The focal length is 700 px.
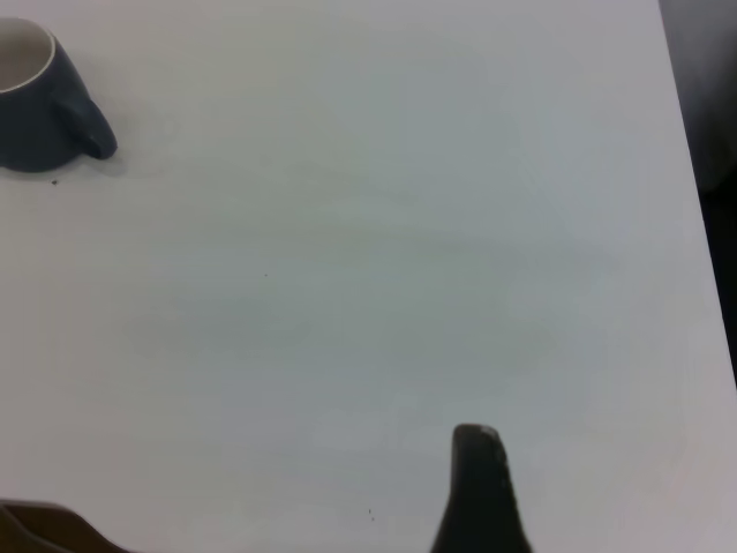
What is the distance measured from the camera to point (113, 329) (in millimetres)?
492

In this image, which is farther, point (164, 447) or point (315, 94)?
point (315, 94)

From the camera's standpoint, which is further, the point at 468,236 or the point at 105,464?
the point at 468,236

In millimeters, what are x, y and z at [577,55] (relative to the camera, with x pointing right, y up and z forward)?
(186, 197, 634)

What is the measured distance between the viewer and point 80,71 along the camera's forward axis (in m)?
0.602

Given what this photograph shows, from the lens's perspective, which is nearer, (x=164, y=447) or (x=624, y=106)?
(x=164, y=447)

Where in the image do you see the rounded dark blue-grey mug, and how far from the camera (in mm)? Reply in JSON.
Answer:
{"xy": [35, 109], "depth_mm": 500}

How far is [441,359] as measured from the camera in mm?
492

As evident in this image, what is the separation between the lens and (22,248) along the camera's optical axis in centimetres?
51.9

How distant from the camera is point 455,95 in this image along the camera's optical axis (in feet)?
1.991

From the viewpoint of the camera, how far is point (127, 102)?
0.588m

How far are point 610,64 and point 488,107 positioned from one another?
0.410ft

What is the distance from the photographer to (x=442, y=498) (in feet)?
1.469

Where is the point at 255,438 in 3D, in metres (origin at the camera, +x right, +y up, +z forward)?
(-0.074, -0.106, 0.461)

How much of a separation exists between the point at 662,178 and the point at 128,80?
1.477 ft

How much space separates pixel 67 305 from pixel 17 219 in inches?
3.41

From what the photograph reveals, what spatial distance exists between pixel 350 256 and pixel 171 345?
0.144 metres

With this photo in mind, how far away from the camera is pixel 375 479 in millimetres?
451
